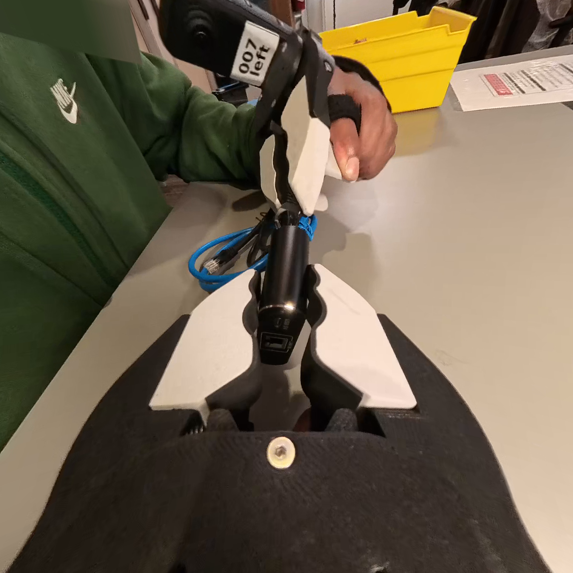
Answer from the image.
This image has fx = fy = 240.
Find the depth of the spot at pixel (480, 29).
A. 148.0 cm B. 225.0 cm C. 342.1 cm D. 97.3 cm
A
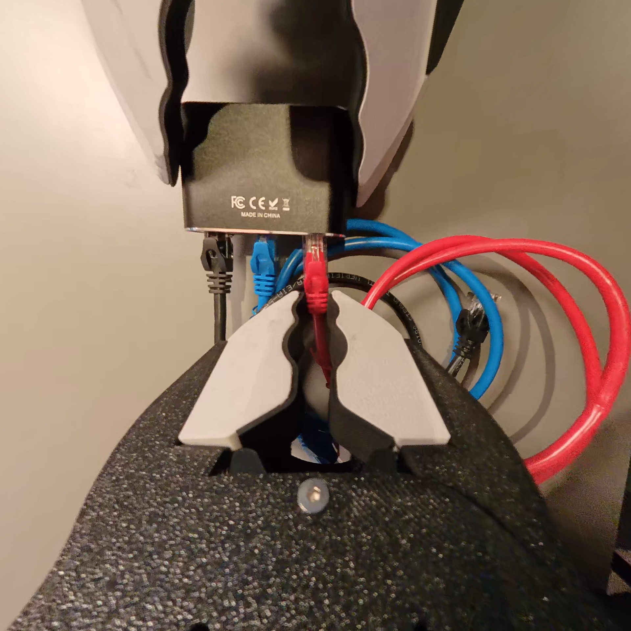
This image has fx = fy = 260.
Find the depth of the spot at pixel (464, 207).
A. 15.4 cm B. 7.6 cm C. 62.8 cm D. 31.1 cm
A
